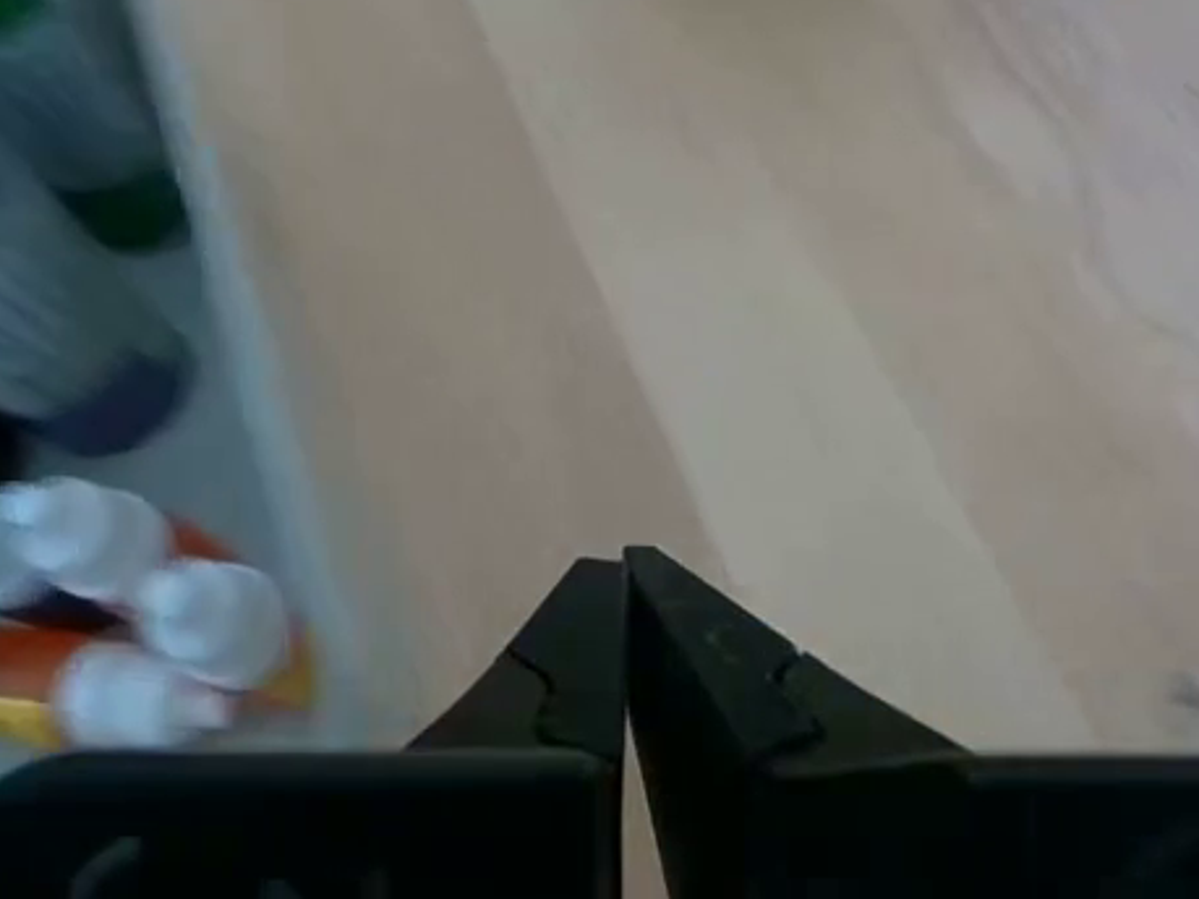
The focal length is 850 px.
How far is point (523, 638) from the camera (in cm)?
7.8
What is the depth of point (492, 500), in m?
0.17
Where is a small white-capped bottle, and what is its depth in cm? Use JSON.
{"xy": [212, 620], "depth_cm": 11.9}
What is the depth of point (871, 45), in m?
0.21
